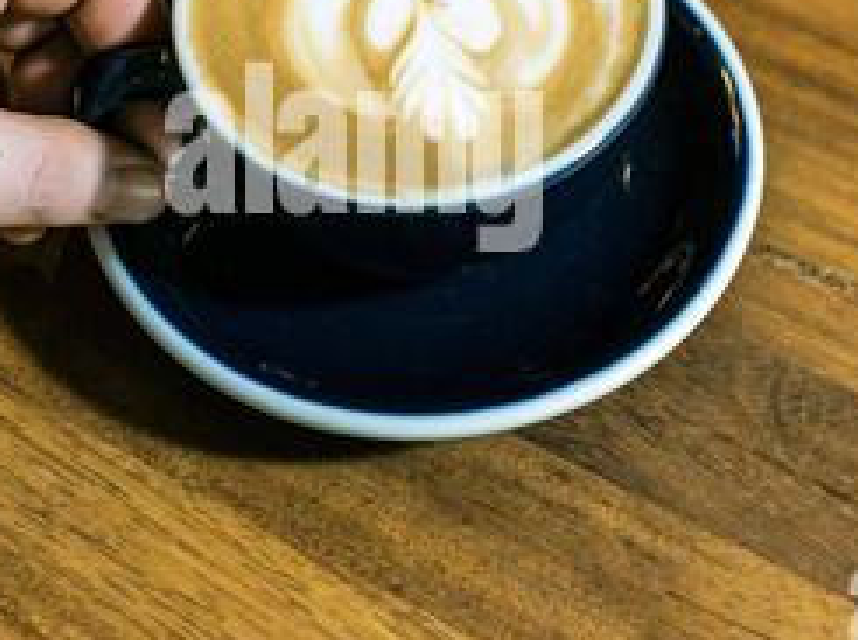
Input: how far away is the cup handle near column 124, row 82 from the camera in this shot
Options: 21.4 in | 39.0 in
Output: 21.4 in
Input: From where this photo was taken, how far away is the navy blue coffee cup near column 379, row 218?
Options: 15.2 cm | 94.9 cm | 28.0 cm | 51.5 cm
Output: 51.5 cm
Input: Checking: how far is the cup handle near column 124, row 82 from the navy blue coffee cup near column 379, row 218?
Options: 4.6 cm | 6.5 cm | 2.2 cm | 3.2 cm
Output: 6.5 cm
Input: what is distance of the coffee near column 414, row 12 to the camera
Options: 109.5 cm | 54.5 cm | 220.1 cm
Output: 54.5 cm
